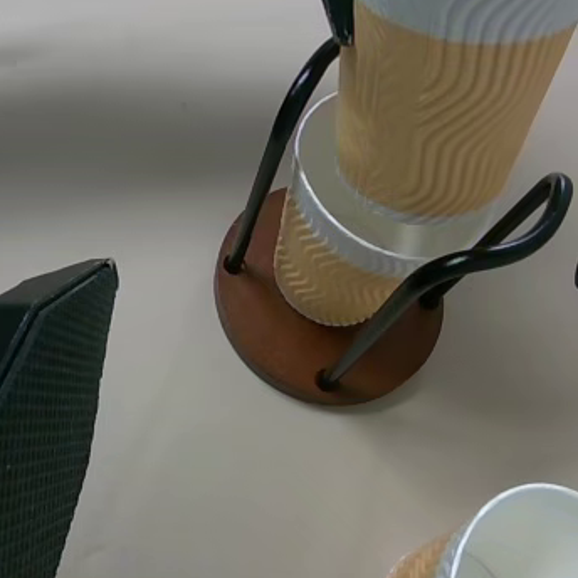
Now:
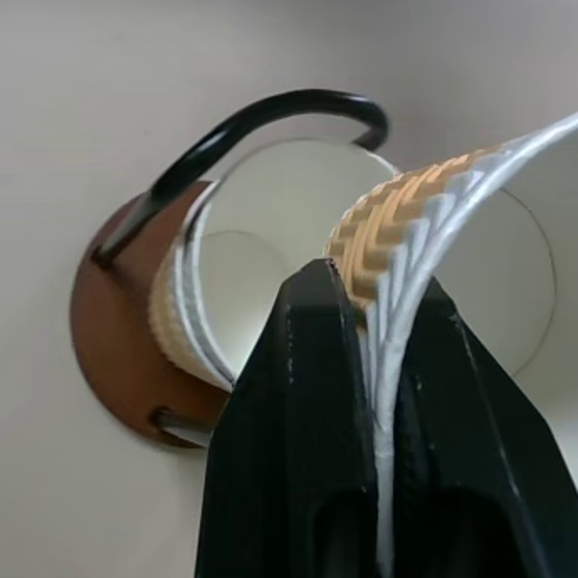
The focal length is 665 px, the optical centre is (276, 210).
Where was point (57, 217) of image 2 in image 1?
[185, 246]
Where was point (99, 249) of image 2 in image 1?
[228, 258]
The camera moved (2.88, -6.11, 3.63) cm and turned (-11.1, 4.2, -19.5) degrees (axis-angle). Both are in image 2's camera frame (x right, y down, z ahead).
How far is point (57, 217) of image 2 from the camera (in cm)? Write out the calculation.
In image 1: (185, 246)
Lens distortion: small
With the camera's turn undone = (185, 246) rotated by (11.1, -4.2, 19.5) degrees = (149, 77)
Parallax in y = 77 - 217 = -140 px
Pixels from centre = 77 - 210 = -133 px
Depth = (focal length × move down - pixels from centre × move ahead) / parallax = (665 × (-6.11) - (-133) × 3.63) / (-140) = (-4063.15 - (-482.79)) / (-140) = -3580.36 / (-140) = 25.6 cm
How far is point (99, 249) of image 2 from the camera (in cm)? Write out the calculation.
In image 1: (228, 258)
Lens distortion: small
With the camera's turn undone = (228, 258) rotated by (11.1, -4.2, 19.5) degrees = (187, 103)
Parallax in y = 103 - 249 = -146 px
Pixels from centre = 103 - 210 = -107 px
Depth = (focal length × move down - pixels from centre × move ahead) / parallax = (665 × (-6.11) - (-107) × 3.63) / (-146) = (-4063.15 - (-388.41)) / (-146) = -3674.74 / (-146) = 25.2 cm
